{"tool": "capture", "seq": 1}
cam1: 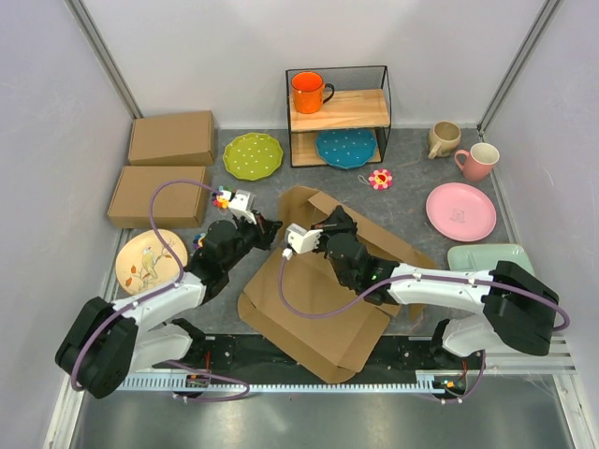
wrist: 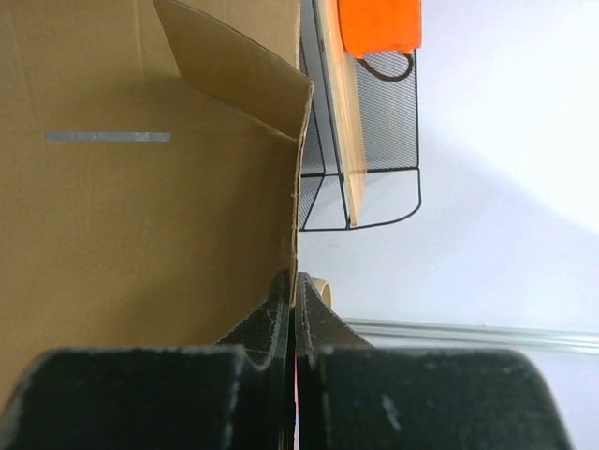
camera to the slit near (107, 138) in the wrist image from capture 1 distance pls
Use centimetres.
It's about 16.9 cm away.
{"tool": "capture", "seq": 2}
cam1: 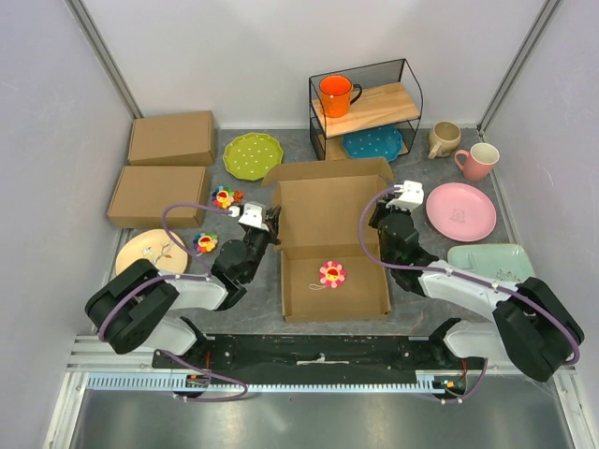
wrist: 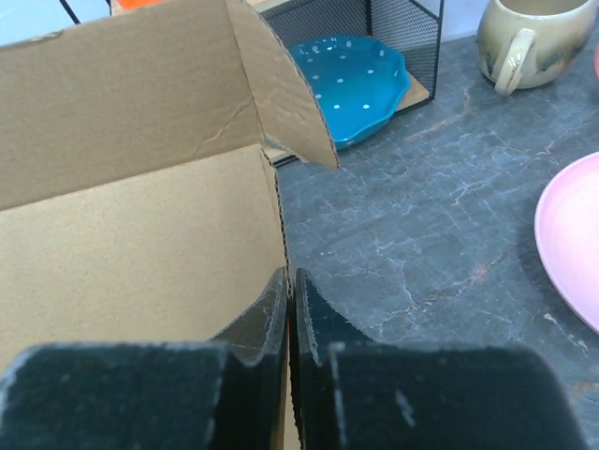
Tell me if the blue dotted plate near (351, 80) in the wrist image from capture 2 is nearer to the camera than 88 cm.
yes
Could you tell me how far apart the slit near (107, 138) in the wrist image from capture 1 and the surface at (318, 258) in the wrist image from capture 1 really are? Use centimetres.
Close to 61.3 cm.
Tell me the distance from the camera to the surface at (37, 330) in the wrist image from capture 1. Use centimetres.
Roughly 16.7 cm from the viewpoint.
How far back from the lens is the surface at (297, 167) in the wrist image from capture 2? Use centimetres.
Roughly 41.0 cm.
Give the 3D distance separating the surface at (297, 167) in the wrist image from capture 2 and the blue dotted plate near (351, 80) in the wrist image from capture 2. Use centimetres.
12.9 cm
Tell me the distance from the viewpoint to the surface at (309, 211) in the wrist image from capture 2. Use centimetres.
Maybe 37.2 cm.
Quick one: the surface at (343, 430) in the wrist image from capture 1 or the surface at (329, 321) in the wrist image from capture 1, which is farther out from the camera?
The surface at (329, 321) in the wrist image from capture 1 is the farther one.
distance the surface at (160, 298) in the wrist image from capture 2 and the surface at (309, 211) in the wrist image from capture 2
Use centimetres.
Around 22.3 cm, point to point.
